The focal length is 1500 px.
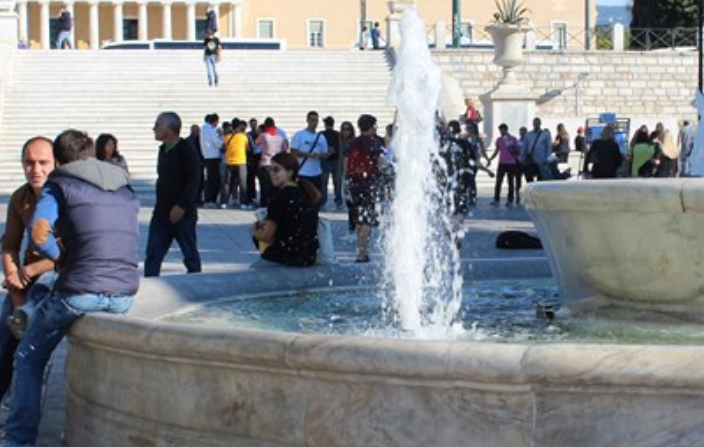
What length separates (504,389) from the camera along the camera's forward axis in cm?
471

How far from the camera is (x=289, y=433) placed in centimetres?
515

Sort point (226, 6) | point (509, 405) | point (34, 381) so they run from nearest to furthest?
point (509, 405) < point (34, 381) < point (226, 6)

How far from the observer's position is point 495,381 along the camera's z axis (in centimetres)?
470

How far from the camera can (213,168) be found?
24617 millimetres

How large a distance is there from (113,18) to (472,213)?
58.1m

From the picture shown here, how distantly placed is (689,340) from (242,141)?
58.8ft

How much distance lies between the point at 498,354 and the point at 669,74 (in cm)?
4595

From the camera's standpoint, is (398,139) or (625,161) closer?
(398,139)

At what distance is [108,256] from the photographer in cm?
638

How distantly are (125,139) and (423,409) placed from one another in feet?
101

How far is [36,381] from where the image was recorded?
20.9ft

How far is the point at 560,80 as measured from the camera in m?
48.5

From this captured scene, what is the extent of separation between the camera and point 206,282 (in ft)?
28.6

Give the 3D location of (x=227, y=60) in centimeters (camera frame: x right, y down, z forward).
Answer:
(-365, -479, 4416)

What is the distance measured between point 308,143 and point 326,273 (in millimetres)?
11782

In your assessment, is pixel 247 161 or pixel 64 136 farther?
pixel 247 161

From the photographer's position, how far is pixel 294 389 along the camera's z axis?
5093mm

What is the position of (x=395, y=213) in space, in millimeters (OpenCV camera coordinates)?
(252, -57, 8738)

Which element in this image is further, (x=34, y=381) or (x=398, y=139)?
(x=398, y=139)

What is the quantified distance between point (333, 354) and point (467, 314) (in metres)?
4.00

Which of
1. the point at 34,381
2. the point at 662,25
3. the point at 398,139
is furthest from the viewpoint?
the point at 662,25

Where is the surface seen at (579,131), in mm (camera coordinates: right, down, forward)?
(6160, -2498, 40249)
